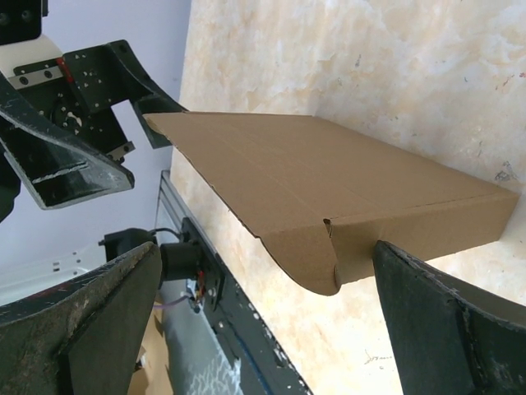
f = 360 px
Operator: How far must the fingertips go to be at the box @ column 325, row 191 in cm?
Robot: Looks like 3.7cm.
